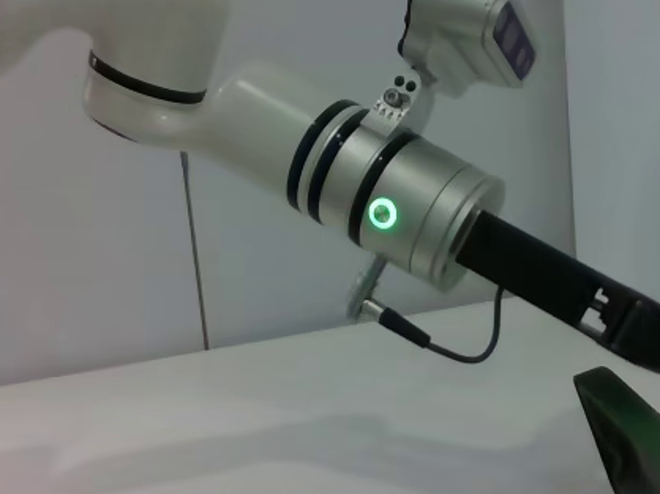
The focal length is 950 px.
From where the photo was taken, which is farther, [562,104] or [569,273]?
[562,104]

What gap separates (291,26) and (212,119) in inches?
16.99

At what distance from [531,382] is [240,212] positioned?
316 mm

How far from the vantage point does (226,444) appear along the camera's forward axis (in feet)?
2.096

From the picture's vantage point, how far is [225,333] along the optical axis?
2.915 ft

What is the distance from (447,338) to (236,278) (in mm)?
201

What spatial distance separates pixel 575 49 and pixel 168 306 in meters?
0.457

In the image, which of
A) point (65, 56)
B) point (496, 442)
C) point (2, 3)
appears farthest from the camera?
point (65, 56)

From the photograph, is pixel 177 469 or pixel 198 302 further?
pixel 198 302

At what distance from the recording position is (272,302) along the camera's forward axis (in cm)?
89.9

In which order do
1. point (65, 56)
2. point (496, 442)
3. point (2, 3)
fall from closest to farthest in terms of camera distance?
point (2, 3) < point (496, 442) < point (65, 56)

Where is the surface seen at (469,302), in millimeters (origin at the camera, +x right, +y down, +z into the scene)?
(145, 57, 981)

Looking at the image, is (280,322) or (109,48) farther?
(280,322)

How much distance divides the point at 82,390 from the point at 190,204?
183mm

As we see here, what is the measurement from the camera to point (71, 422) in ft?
2.324

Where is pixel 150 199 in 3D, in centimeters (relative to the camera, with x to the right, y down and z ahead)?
(-15.4, -4.1, 84.2)

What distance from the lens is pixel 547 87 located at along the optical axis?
0.962 m

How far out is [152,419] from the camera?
2.302 feet

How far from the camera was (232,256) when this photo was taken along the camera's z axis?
0.877m

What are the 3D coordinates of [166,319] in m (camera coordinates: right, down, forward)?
(-0.145, 0.065, 0.867)

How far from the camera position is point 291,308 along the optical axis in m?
0.907

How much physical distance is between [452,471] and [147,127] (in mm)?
269

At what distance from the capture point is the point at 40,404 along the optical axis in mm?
757
